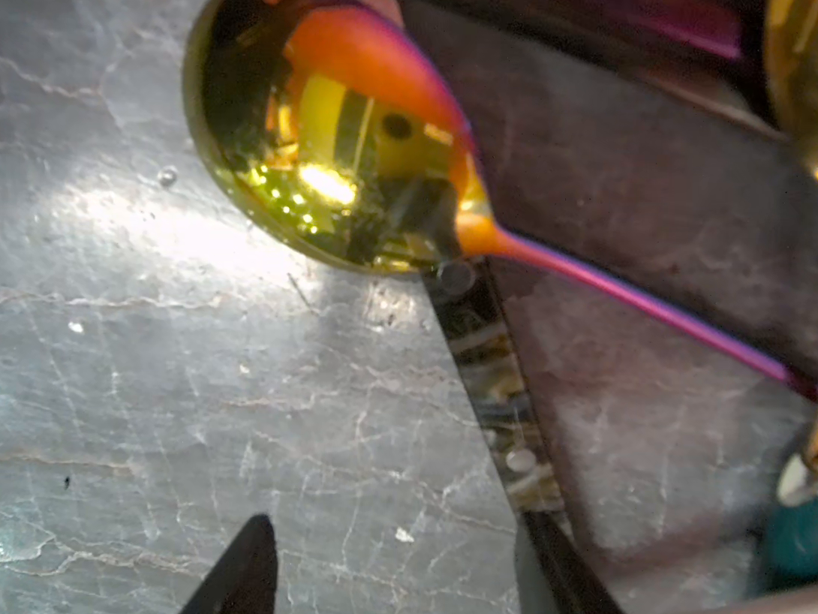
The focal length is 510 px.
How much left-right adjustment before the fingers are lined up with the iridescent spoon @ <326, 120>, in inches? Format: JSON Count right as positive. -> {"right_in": -0.4}
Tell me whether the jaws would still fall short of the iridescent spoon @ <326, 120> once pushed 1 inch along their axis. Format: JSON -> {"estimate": false}
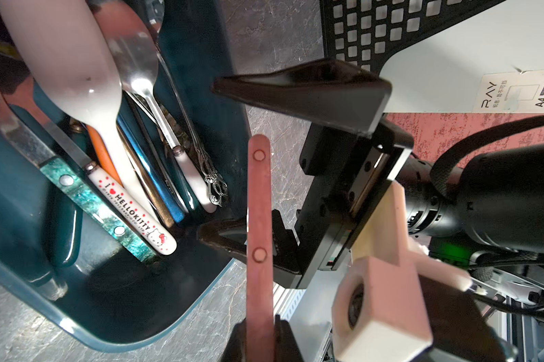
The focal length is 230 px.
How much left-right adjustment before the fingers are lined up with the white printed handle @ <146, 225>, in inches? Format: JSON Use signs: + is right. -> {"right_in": -3.4}
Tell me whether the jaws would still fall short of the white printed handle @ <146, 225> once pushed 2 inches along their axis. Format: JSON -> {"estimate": true}
